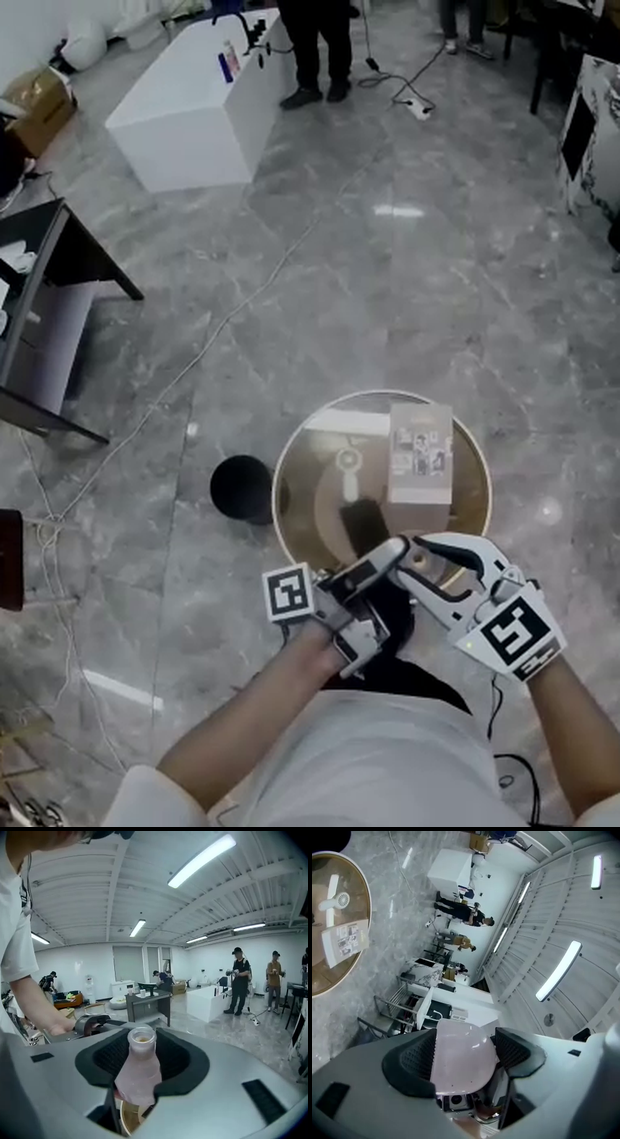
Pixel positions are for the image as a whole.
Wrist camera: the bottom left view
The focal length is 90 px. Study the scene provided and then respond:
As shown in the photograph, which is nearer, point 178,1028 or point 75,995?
point 178,1028

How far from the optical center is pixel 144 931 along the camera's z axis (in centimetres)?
353.2

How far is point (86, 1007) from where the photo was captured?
1.345 metres

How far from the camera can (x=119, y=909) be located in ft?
6.061

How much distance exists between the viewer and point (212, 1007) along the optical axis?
5.996 ft

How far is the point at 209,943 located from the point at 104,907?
4.984m

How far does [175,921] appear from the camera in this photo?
2561mm

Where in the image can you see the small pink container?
(138, 1072)

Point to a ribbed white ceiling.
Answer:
[102,885]

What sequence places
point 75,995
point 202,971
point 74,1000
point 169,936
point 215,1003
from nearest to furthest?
point 215,1003 → point 74,1000 → point 75,995 → point 169,936 → point 202,971

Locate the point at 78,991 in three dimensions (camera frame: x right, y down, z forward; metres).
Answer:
(-3.229, 0.315, 3.121)

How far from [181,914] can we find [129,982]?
319.8cm

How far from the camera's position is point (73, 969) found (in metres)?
2.990

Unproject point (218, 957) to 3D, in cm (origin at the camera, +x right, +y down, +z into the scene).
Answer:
(345.3, -140.1, 429.8)

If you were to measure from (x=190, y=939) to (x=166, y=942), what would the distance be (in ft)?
4.531

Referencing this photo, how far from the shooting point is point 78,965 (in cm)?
308.0

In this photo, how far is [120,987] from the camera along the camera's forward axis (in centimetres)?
371.5

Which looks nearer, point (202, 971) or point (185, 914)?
point (185, 914)

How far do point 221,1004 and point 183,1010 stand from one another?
1.043 metres
